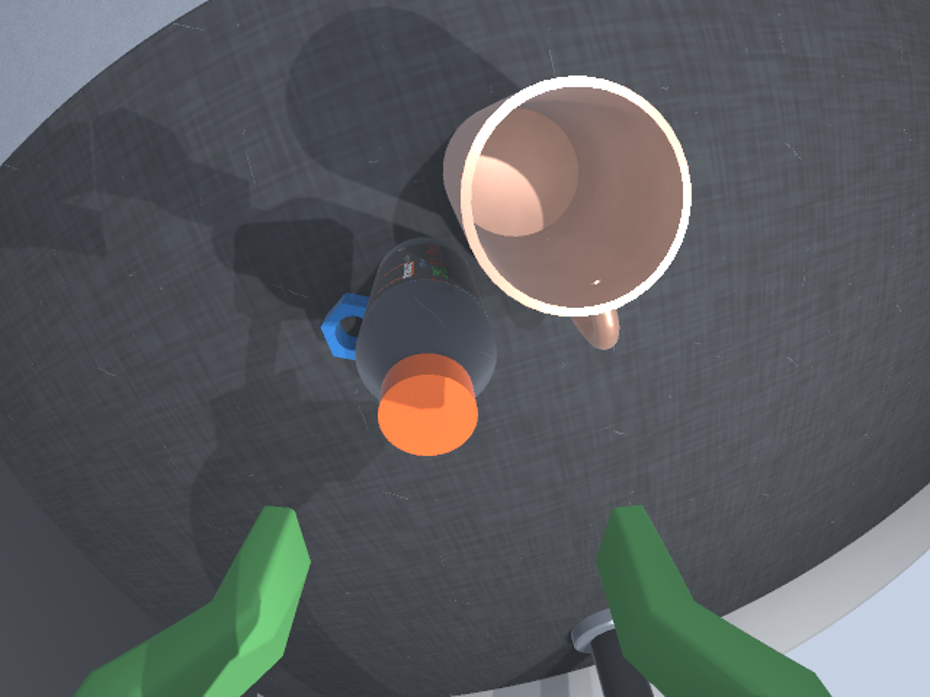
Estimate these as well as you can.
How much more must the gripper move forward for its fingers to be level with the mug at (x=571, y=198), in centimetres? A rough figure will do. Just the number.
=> 17
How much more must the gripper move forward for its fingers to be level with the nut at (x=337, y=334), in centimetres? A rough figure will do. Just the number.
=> 16
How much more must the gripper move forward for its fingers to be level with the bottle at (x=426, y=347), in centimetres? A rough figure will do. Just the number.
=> 6
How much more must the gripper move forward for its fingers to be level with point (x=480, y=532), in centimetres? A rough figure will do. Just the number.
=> 18
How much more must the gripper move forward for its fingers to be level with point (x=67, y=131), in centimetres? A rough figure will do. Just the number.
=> 15
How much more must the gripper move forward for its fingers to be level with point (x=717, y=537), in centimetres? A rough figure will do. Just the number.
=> 21
